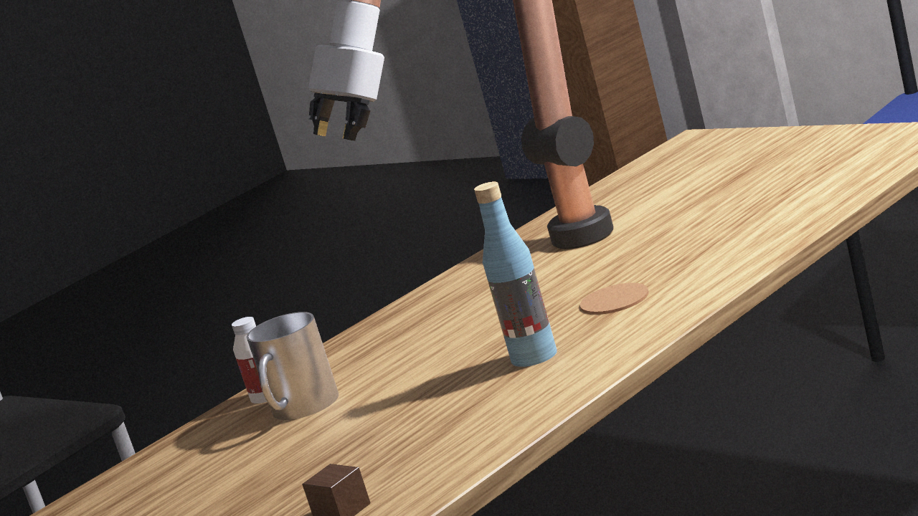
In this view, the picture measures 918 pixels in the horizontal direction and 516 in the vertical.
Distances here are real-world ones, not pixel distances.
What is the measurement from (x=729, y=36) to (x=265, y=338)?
10.012ft

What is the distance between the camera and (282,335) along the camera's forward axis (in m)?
2.100

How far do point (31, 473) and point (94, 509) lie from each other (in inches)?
35.99

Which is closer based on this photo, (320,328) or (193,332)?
(320,328)

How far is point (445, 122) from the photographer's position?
5.949 meters

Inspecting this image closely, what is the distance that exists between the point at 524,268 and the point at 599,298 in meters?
0.213

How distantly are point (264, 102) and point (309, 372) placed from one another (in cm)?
458.8

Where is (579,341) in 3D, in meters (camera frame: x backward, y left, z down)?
(-2.028, -0.152, 0.106)

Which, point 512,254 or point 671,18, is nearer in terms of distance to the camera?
point 512,254

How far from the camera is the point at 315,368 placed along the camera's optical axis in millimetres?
2038

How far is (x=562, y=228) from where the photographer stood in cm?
238.0

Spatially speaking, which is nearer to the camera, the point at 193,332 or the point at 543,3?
the point at 543,3

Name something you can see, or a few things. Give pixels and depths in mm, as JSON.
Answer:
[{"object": "bottle", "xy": [513, 284], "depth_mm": 1962}, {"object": "coaster", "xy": [614, 298], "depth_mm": 2128}]

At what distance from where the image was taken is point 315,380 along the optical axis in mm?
2039

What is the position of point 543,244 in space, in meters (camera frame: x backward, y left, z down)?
(-2.446, -0.130, -0.021)

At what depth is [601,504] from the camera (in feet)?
10.131

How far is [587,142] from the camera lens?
235.9cm

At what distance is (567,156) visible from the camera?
7.676 feet
